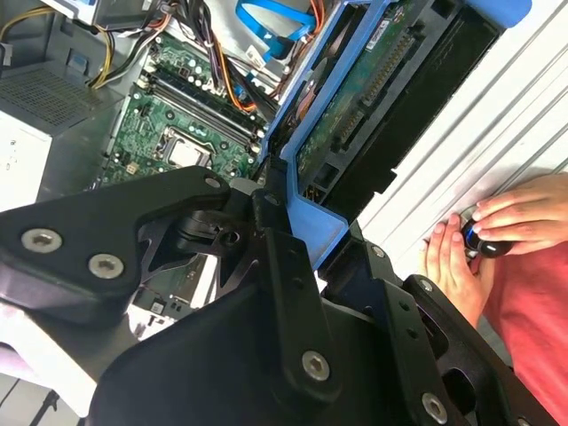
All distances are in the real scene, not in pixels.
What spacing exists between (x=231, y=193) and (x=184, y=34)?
0.340 metres

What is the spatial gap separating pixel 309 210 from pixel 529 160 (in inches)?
18.40

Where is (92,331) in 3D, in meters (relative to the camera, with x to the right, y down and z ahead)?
(-0.037, 0.024, 0.068)

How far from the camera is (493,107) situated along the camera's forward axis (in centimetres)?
43.1

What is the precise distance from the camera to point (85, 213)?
7.7 centimetres

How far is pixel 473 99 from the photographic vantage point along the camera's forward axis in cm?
42.7

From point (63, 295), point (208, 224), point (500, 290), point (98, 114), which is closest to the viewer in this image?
point (63, 295)

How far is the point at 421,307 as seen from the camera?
0.115 metres

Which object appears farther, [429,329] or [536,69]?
[536,69]

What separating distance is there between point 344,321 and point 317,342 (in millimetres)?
22

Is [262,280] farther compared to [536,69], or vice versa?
[536,69]

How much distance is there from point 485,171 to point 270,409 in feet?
1.652

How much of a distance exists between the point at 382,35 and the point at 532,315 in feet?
2.093

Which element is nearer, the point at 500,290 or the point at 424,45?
the point at 424,45

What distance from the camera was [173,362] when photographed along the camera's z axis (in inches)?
2.46

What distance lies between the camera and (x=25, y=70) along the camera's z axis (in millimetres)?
360

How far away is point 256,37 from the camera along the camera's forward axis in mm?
402

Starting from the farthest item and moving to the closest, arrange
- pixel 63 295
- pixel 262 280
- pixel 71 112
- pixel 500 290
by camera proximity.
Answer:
pixel 500 290, pixel 71 112, pixel 262 280, pixel 63 295

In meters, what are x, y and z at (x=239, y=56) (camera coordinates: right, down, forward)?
(-0.051, -0.181, 0.412)

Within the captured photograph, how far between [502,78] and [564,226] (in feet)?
0.635

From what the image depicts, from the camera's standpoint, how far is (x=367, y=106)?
0.404 ft

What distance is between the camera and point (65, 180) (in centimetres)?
38.5

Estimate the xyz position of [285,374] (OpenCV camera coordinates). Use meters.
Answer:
(0.000, 0.029, 0.061)
